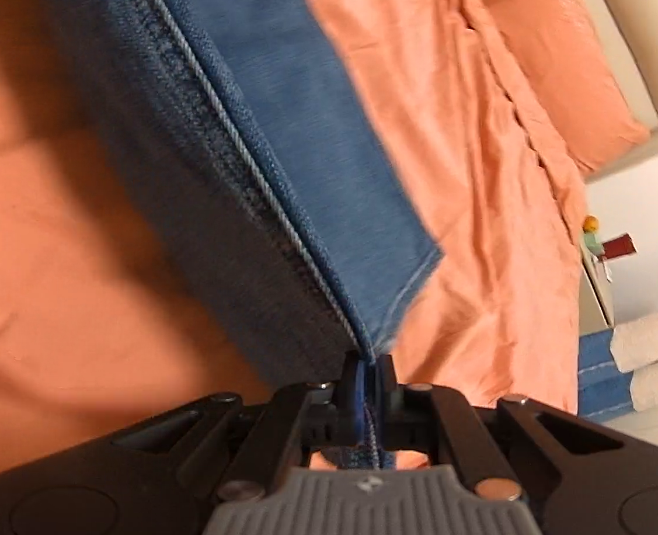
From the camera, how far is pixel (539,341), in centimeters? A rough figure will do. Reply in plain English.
The distance between the lens and pixel (539,341) is 55 cm.
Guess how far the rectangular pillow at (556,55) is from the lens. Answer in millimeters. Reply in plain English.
From where the picture was taken, the rectangular pillow at (556,55) is about 907 mm away.
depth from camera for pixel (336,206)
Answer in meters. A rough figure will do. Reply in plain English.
The depth of pixel (336,206) is 0.35 m.
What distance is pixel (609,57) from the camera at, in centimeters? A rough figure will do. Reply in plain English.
The estimated depth of pixel (609,57) from the camera is 103 cm.
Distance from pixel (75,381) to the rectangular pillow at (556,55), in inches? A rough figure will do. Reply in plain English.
The distance of the rectangular pillow at (556,55) from pixel (75,381) is about 46 in.
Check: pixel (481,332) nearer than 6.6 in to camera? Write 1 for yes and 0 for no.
0
